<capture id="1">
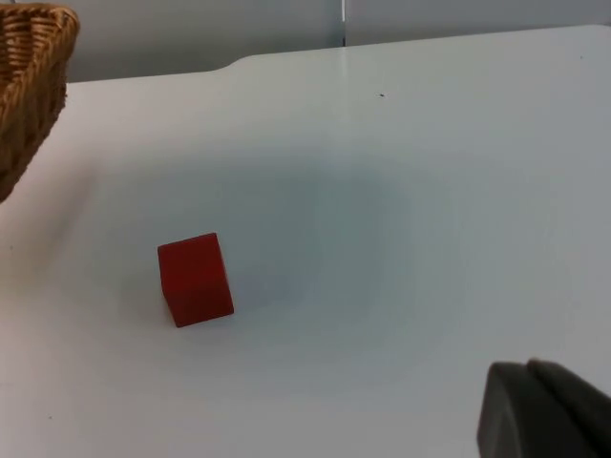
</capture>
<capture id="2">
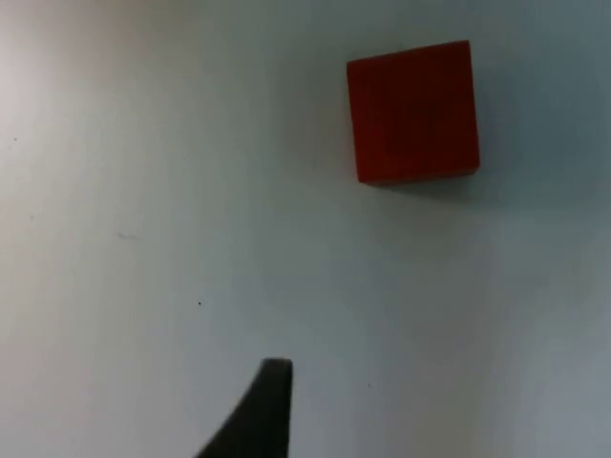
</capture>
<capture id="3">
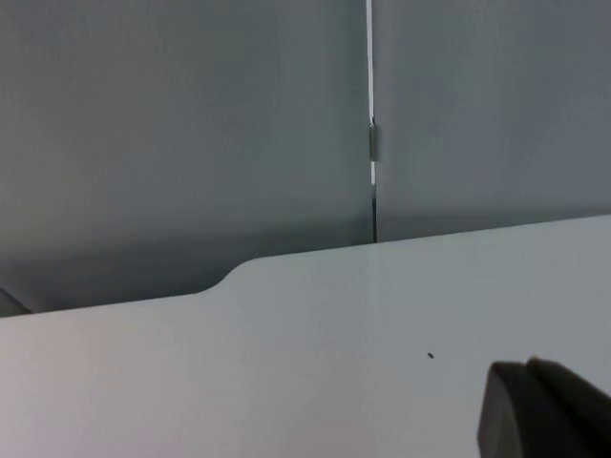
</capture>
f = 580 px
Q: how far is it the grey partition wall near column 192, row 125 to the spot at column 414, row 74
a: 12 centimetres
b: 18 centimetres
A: b
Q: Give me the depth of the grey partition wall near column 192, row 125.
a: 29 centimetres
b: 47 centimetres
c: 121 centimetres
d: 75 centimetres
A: b
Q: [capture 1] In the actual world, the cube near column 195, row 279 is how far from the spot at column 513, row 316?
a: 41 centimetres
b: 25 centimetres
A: b
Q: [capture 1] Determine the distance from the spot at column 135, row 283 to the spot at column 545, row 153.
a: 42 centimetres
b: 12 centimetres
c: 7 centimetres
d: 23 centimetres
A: a
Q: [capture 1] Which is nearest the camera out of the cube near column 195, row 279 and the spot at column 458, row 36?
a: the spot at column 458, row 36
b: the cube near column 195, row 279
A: b
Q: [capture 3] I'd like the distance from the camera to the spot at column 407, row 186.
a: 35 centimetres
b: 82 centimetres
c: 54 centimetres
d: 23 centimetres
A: c
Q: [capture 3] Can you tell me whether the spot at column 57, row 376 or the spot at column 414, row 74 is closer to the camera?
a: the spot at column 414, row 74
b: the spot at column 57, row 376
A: a
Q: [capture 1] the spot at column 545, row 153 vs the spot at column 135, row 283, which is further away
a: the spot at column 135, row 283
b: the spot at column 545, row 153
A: b
